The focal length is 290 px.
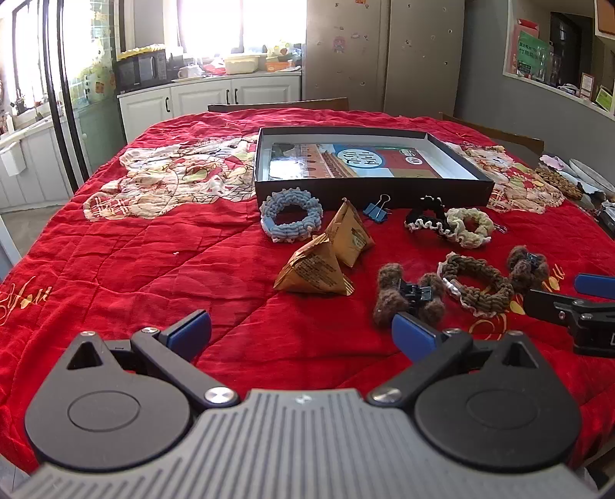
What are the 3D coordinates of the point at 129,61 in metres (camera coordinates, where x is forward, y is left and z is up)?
(1.458, 1.263, 1.318)

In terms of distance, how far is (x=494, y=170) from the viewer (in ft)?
1.54

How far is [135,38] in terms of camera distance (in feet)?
5.28

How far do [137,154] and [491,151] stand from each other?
795 millimetres

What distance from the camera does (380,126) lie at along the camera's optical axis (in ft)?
2.10

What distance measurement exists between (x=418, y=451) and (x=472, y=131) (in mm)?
852

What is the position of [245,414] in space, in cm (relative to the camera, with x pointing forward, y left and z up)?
(5.4, 1.3, -3.7)

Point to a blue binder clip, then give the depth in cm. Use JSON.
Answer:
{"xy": [376, 211], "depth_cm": 31.7}

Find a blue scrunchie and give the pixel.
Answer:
(291, 217)

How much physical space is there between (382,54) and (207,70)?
124.0cm

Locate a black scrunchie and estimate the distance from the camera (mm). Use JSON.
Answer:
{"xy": [425, 219], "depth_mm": 273}

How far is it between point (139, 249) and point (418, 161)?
43.4 centimetres

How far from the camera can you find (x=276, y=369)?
173 millimetres

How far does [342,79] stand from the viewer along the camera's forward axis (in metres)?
1.35

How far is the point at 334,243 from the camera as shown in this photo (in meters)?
0.25

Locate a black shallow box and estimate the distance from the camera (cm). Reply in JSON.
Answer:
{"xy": [404, 194], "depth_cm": 32.4}

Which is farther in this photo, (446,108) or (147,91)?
(147,91)

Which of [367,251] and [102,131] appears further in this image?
[102,131]

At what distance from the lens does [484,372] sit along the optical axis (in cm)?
6.2

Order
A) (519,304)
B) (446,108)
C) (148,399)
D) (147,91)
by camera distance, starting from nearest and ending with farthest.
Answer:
(148,399) < (519,304) < (446,108) < (147,91)

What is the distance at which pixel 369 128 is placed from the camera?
480mm
